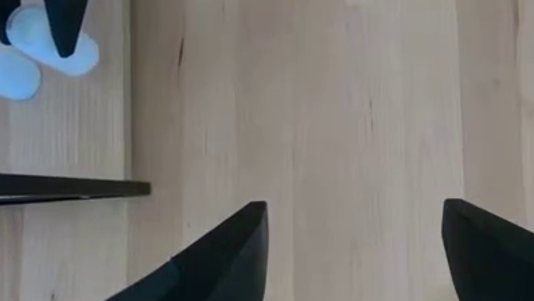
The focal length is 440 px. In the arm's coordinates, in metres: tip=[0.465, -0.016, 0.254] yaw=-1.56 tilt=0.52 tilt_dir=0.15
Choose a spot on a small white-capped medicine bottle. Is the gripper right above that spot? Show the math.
Small white-capped medicine bottle: pixel (27, 29)
Going straight down, the gripper lands at: (355, 215)
Offset right in the picture: about -0.200 m
Offset up in the picture: about 0.112 m
Picture right, in the arm's axes = (cos(yaw), sin(yaw)) = (cos(-1.56), sin(-1.56)) = (0.011, -1.000)
Picture up, in the arm's axes = (-sin(yaw), cos(yaw)) = (1.000, 0.011)
Move = offset right * picture right + offset up * picture up = -0.200 * (0.011, -1.000) + 0.112 * (1.000, 0.011) = (0.110, 0.201) m
Target = tip + move = (0.465, -0.016) + (0.110, 0.201) = (0.575, 0.185) m
Distance to move = sqrt(0.110^2 + 0.201^2) = 0.229 m
Lined up (within 0.02 m)? 0.229 >= 0.02, so no
